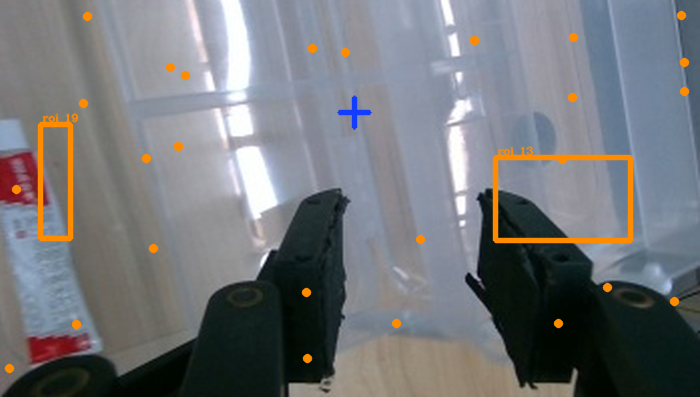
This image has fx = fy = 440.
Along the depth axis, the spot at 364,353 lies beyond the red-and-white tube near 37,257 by 8.5 cm.
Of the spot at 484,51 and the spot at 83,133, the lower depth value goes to the spot at 83,133.
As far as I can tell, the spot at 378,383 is 32.7 cm from the camera.
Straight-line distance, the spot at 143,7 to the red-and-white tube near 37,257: 15.4 cm.
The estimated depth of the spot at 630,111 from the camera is 39.6 cm.
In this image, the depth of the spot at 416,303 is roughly 33.8 cm.
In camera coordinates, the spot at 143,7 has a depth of 26.7 cm.
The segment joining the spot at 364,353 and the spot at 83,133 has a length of 23.2 cm.
